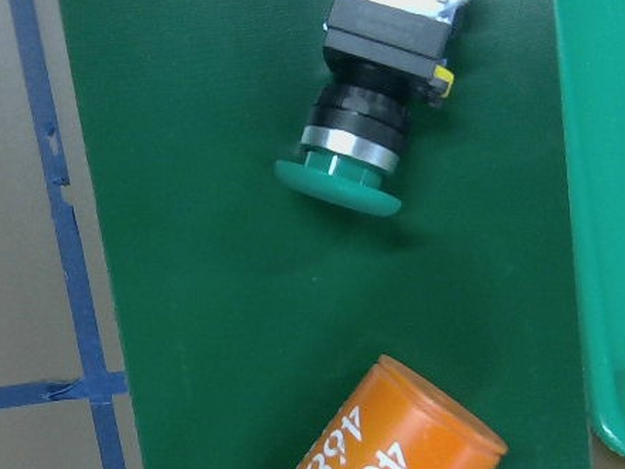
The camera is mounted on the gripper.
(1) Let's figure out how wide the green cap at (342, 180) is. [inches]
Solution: About 0.5 in
